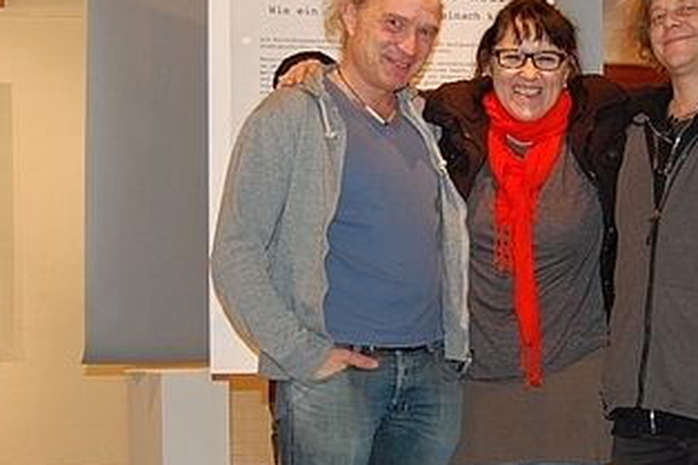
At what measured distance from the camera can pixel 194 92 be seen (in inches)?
132

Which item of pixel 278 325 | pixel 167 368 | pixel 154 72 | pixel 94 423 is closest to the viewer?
pixel 278 325

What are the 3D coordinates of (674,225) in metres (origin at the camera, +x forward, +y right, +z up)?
(2.33, 0.60, 0.01)

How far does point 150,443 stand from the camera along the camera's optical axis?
172 inches

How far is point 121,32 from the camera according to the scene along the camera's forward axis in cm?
329

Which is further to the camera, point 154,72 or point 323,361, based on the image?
point 154,72

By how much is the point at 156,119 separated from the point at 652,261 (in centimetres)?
147

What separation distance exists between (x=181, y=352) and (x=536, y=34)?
1367mm

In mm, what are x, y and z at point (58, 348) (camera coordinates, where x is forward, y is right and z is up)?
(7574, -1664, -674)

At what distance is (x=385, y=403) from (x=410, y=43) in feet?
2.19

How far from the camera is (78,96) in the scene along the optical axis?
769 cm

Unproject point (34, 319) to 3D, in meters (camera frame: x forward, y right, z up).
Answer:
(7.59, -1.80, -0.51)

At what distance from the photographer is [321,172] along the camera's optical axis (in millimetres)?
2364

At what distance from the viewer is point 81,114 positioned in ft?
25.1

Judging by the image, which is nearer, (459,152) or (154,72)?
(459,152)

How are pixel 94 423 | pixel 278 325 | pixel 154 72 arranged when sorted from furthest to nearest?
1. pixel 94 423
2. pixel 154 72
3. pixel 278 325

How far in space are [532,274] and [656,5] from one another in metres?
0.56

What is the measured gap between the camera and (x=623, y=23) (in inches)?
101

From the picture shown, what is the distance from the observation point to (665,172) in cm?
237

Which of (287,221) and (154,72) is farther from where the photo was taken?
(154,72)

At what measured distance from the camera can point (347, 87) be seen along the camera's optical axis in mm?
2487

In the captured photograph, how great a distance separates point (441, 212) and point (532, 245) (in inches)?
7.5

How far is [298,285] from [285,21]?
1.04 metres
